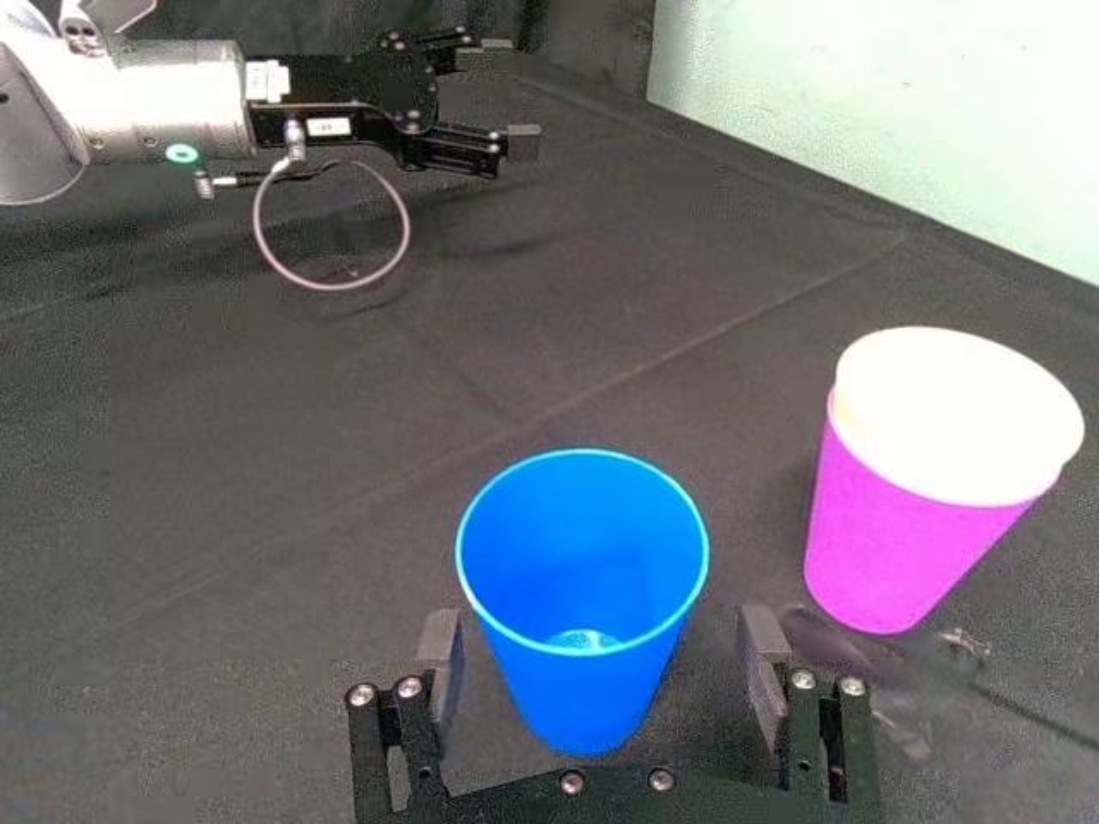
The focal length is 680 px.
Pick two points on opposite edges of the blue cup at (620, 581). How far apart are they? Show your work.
Actual span ≈ 5.9 cm
Edge pixels: (489, 640), (708, 542)
Apparent span = √((708 − 489)² + (640 − 542)²) = 240 px
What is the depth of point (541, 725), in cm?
19.9
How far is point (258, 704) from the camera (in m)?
0.224
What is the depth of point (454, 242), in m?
0.458
